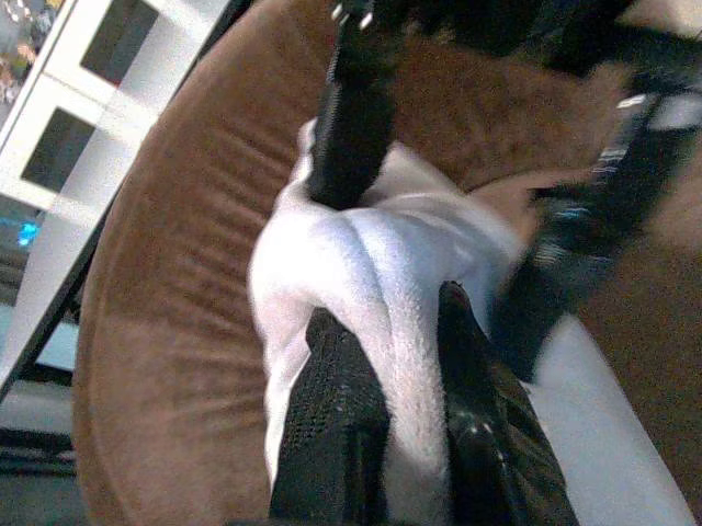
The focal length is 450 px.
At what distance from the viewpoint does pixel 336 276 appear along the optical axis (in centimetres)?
7.1

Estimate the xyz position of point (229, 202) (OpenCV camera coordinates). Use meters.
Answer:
(-0.168, -0.082, 0.598)

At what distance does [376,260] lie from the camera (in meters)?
0.069

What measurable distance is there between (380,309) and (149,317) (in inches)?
23.68

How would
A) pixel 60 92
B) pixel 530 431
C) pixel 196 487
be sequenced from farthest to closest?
pixel 60 92 → pixel 196 487 → pixel 530 431

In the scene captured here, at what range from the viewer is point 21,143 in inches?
44.78

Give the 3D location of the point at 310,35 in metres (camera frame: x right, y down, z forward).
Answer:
(-0.052, -0.269, 0.524)

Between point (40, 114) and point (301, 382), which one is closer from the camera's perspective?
point (301, 382)

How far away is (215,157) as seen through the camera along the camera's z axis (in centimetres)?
58.7

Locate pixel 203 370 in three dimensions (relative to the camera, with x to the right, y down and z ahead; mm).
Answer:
(-204, 145, 598)

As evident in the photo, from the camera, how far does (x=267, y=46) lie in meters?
0.546

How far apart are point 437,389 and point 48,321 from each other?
905 mm

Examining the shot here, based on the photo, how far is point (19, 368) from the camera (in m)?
0.797

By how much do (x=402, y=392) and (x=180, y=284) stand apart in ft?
1.946

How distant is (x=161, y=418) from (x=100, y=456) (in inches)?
3.08

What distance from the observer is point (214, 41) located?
0.653 metres

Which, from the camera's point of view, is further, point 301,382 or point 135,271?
point 135,271

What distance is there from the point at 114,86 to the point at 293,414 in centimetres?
135.0

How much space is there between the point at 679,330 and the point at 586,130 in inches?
9.00

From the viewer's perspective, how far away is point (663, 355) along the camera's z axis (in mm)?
389

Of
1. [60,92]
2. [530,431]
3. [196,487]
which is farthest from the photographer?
[60,92]

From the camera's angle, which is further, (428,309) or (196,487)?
(196,487)

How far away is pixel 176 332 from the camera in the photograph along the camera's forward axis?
0.597 meters
